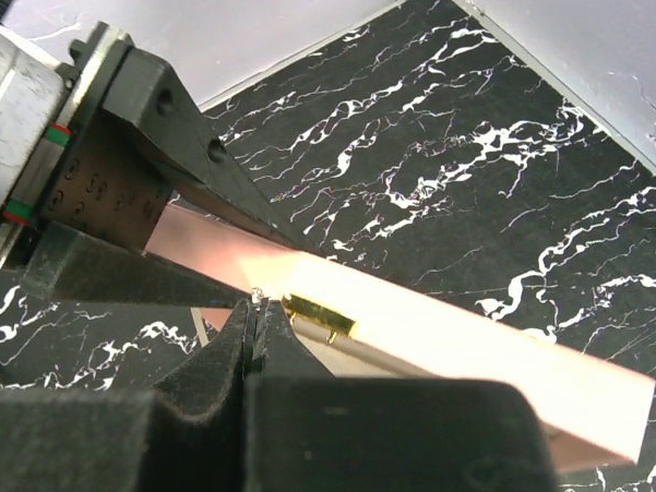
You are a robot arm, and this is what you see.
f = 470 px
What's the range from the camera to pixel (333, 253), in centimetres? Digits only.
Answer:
48
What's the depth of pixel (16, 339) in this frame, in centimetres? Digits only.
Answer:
50
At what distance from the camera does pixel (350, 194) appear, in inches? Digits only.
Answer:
20
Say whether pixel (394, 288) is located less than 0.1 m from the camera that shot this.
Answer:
no
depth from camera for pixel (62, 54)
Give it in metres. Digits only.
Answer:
0.52
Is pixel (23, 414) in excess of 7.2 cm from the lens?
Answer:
no
